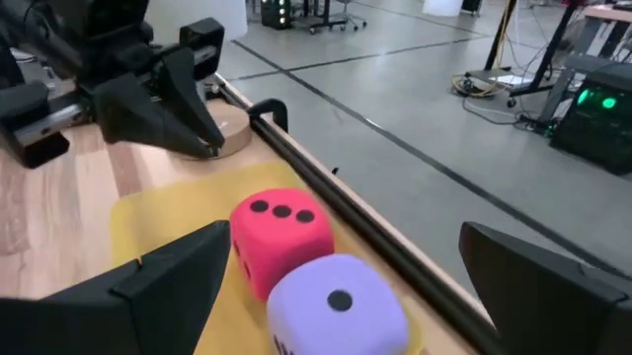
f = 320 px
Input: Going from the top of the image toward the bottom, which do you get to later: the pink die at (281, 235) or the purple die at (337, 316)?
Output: The purple die.
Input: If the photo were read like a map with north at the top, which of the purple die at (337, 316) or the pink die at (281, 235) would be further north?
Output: The pink die.
